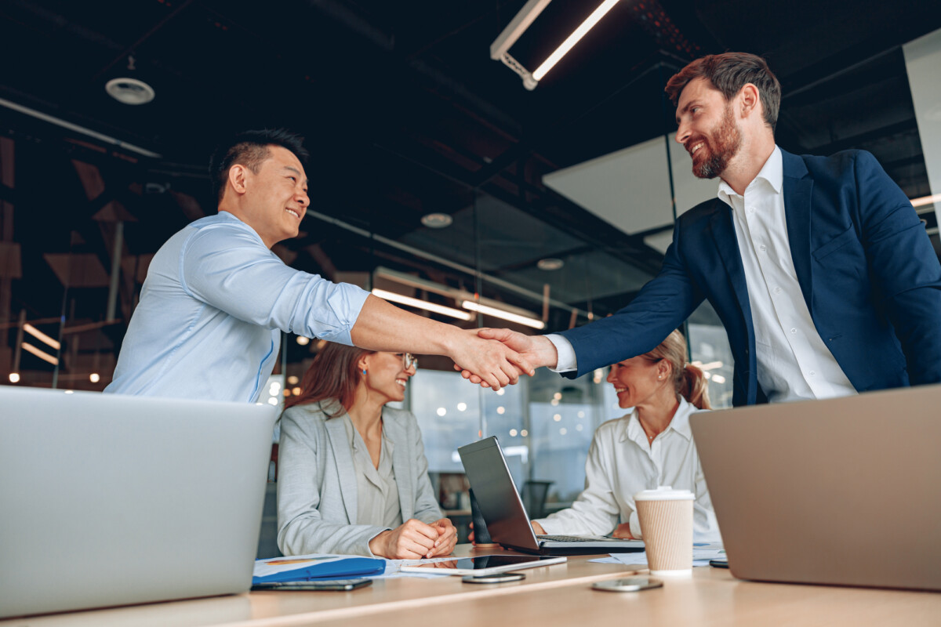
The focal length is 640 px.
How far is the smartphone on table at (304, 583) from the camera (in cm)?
95.4
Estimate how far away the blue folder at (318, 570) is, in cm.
106.4
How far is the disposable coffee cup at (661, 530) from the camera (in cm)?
98.9
